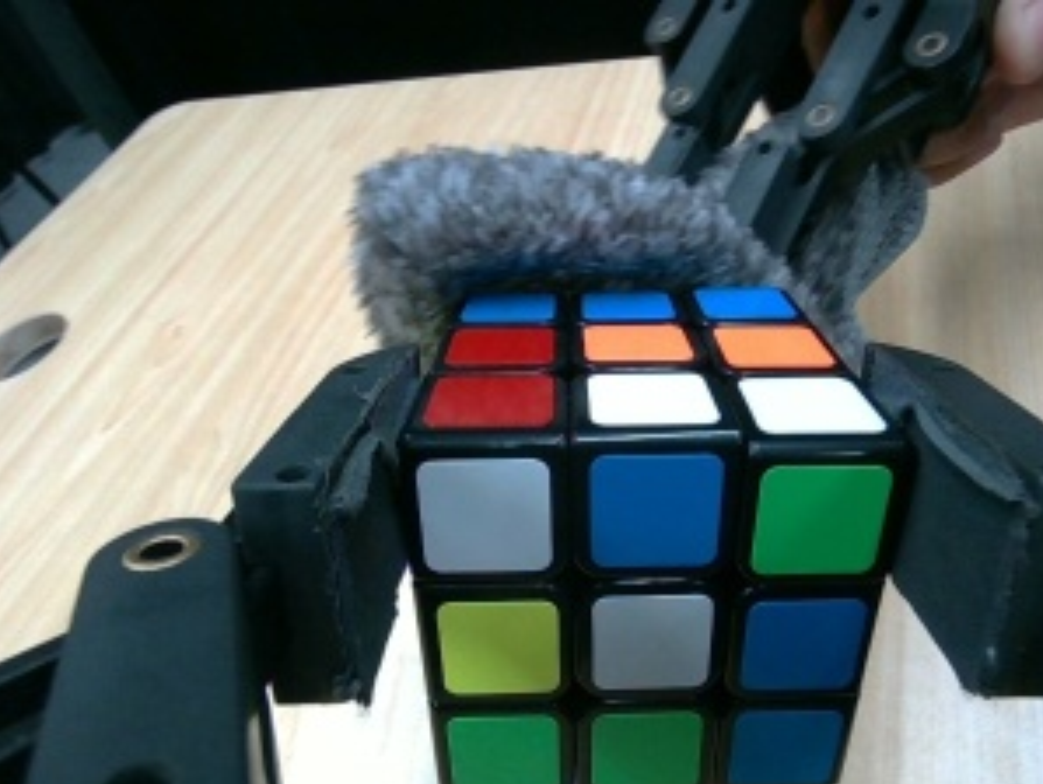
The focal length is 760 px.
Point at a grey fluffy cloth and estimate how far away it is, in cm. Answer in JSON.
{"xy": [586, 218], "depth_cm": 12.0}
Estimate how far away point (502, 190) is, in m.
0.118
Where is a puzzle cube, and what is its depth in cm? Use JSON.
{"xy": [645, 565], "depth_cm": 8.7}
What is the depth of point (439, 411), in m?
0.086
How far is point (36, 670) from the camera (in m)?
0.067
